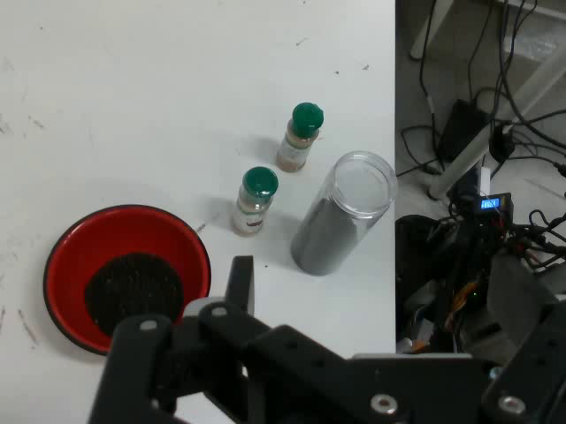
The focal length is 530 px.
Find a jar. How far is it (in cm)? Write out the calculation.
Location: (260, 183)
Edges: (237, 196), (268, 206)
Span in pixels = √((268 - 237)² + (206 - 196)²) = 33 px
Physical span ≈ 3.5 cm
Distance from the camera = focal length · physical span / span in pixels = 530 · 3.5 / 33 = 56.2 cm
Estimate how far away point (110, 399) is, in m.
0.102
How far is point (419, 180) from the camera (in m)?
1.371
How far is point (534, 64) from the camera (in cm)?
160.8
